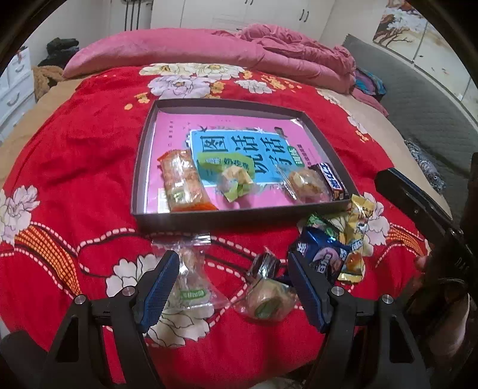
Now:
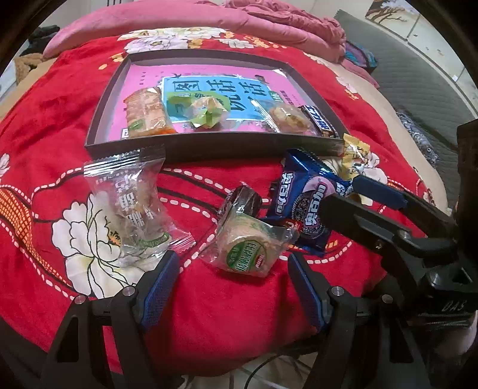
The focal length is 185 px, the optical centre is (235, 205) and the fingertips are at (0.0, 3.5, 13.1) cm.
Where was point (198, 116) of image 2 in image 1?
[230, 191]
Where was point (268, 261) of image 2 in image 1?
[284, 312]
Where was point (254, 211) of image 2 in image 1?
[275, 273]
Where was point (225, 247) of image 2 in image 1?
[254, 304]
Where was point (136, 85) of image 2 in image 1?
[166, 137]
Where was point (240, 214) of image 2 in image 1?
[265, 280]
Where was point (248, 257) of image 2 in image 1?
[270, 310]
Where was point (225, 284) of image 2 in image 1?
[251, 327]
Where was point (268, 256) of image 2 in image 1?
[284, 308]
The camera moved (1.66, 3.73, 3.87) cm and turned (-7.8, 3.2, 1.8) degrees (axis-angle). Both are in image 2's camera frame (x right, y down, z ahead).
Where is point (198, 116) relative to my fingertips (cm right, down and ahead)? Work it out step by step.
In image 1: (230, 191)
Lens distortion: too large to triangulate
Estimated depth ≈ 14.6 cm
Right of the camera ≈ -3.2 cm
Down from the camera ≈ -7.7 cm
From the fingertips = (right, down, depth) - fingertips = (-3.2, -7.7, 14.6) - (0.0, 3.5, 13.1) = (-3.2, -11.2, 1.5) cm
Between the fingers? no
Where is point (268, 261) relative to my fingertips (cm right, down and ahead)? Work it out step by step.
In image 1: (284, 312)
Lens distortion: too large to triangulate
Estimated depth ≈ 11.6 cm
Right of the camera ≈ 2.2 cm
Down from the camera ≈ 3.7 cm
From the fingertips = (right, down, depth) - fingertips = (2.2, 3.7, 11.6) - (0.0, 3.5, 13.1) = (2.2, 0.2, -1.5) cm
Between the fingers? maybe
